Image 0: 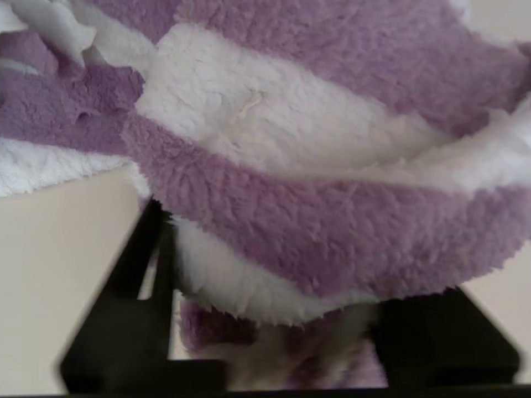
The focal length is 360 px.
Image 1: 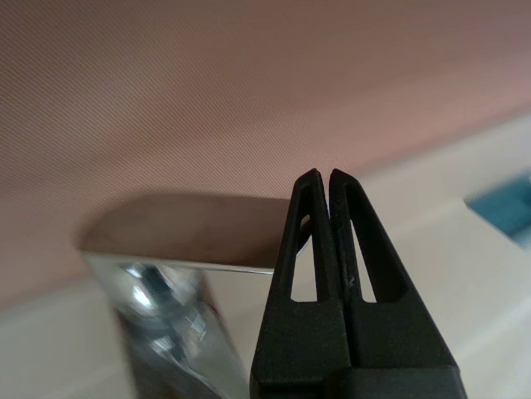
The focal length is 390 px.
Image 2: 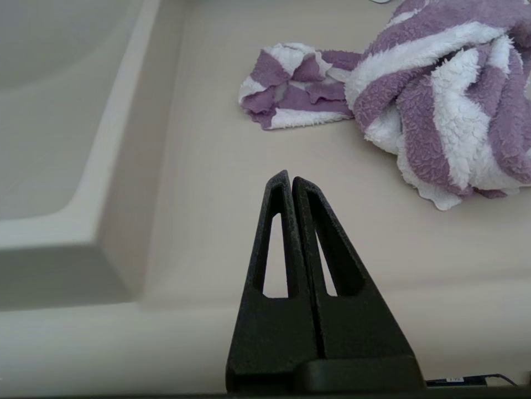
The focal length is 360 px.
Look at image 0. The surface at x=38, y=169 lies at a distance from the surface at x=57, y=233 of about 0.03 meters.
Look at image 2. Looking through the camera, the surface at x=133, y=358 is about 0.18 meters away.
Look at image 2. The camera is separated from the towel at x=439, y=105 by 0.19 meters.
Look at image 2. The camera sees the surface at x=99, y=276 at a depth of 0.17 meters.
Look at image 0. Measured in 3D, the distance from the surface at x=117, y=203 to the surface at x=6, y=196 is 0.04 meters.
